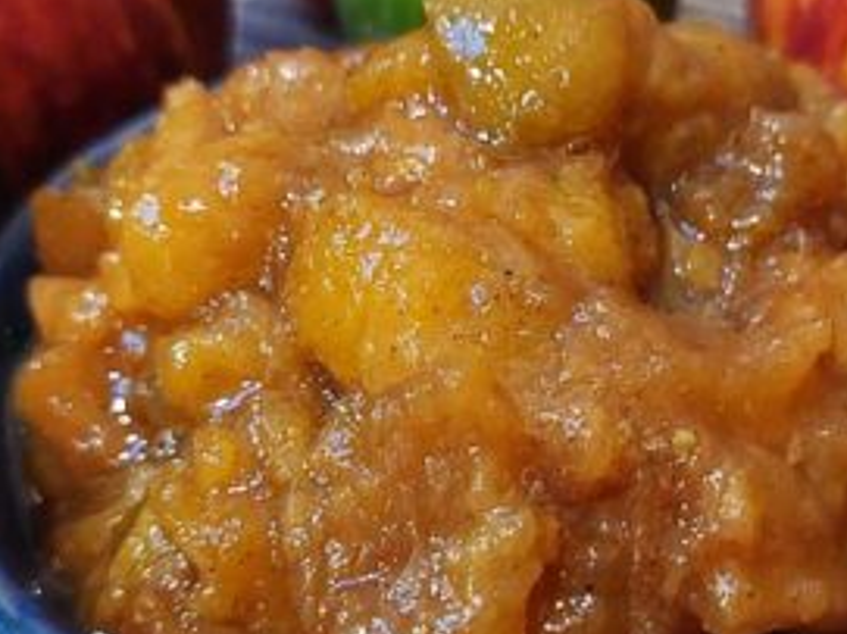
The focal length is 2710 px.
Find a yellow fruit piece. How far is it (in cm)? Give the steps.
Location: (401, 292)
Opposite edges: (289, 279), (529, 304)
Size in the image = √((529 - 289)² + (304 - 279)²) = 241 px
Real size ≈ 2.6 cm
Distance = focal length × real size / size in the image = 2710 × 2.6 / 241 = 29.2 cm
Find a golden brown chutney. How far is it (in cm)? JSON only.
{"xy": [514, 388], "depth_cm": 28.4}
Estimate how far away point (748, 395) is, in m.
0.288
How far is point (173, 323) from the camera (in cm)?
30.4
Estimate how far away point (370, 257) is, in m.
0.288
